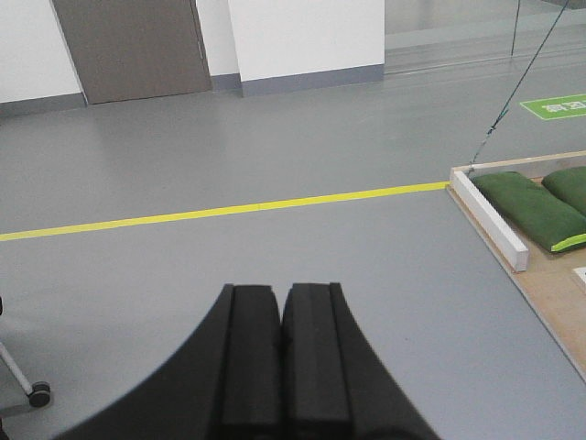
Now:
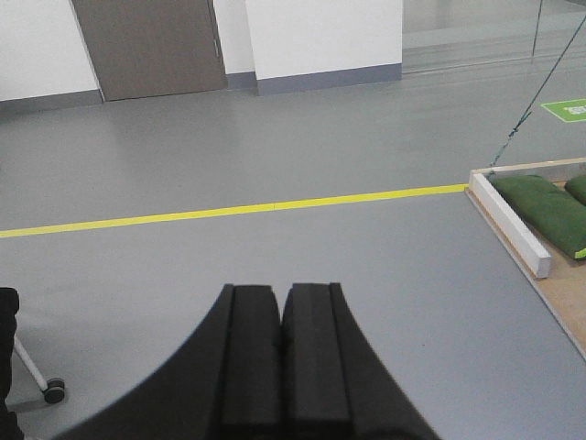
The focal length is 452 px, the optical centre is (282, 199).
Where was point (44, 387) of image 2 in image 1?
[29, 391]
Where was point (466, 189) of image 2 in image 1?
[447, 186]
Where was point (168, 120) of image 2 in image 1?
[152, 123]
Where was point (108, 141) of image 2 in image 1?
[92, 144]
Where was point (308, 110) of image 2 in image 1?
[292, 111]
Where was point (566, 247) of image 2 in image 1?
[543, 240]
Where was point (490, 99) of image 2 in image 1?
[470, 98]
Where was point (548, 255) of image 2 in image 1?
[525, 249]
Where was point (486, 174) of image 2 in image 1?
[466, 171]
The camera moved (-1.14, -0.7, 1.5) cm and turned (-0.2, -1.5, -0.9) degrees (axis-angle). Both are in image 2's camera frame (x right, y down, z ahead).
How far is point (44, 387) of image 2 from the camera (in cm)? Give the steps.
In image 1: (29, 391)
Lens distortion: small
Corrected for the turn = (29, 391) rotated by (0.2, 1.5, 0.9) degrees = (42, 383)
Disparity in y = 383 - 387 = -4 px, too small to triangulate
Depth by eye ≈ 113.9 cm
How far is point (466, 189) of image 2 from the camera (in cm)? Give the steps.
In image 1: (447, 186)
Lens distortion: small
Corrected for the turn = (447, 186) rotated by (0.2, 1.5, 0.9) degrees = (461, 187)
Disparity in x = 461 - 466 = -5 px, too small to triangulate
Depth by eye ≈ 176.9 cm
